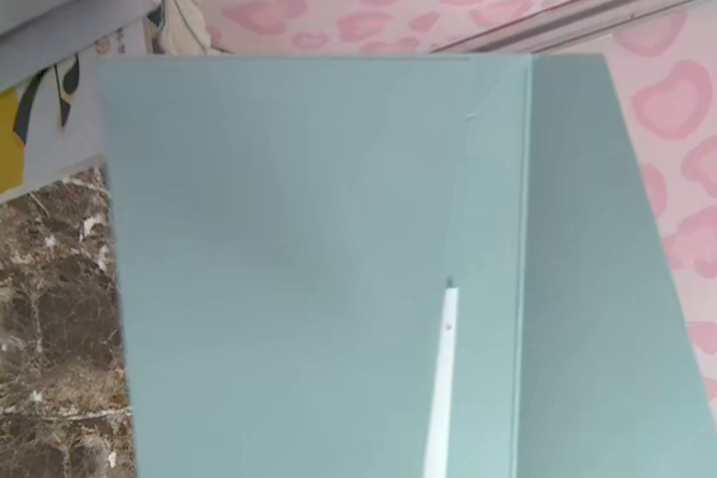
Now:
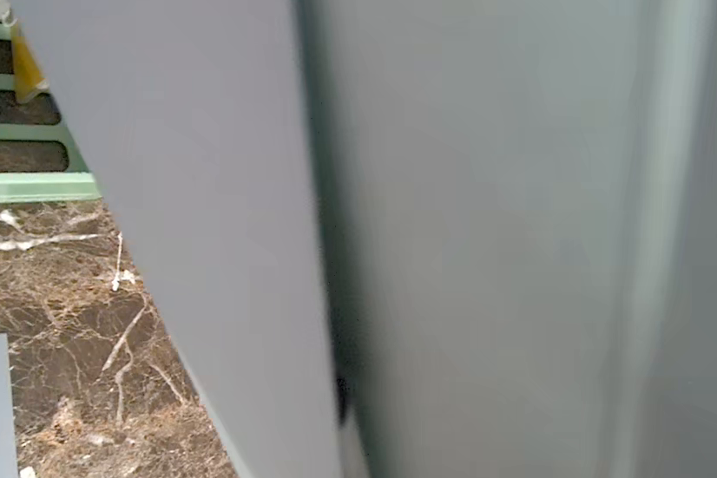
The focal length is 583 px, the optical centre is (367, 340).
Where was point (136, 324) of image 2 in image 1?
out of view
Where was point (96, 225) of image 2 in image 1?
out of view
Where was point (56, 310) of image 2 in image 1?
out of view
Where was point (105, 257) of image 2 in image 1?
out of view
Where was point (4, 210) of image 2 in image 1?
out of view
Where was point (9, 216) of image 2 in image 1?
out of view
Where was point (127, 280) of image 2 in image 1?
out of view
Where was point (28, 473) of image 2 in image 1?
out of view
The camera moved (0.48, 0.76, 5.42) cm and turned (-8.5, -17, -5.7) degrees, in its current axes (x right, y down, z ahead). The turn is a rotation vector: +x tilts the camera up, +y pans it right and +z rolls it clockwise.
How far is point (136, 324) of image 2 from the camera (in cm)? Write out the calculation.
Same point in image 1: out of view, so can't triangulate
Depth by eye ≈ 37.3 cm
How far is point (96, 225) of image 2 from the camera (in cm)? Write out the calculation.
Same point in image 1: out of view, so can't triangulate
Depth by eye ≈ 35.1 cm
